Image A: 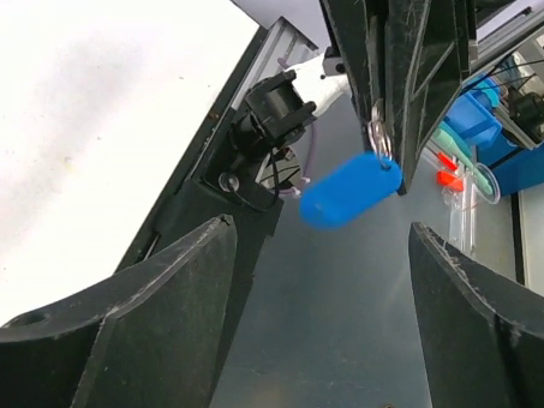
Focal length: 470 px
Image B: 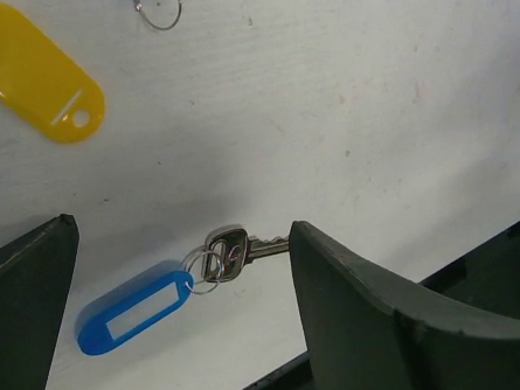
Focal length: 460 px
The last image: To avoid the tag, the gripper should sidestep right.
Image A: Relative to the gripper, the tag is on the right.
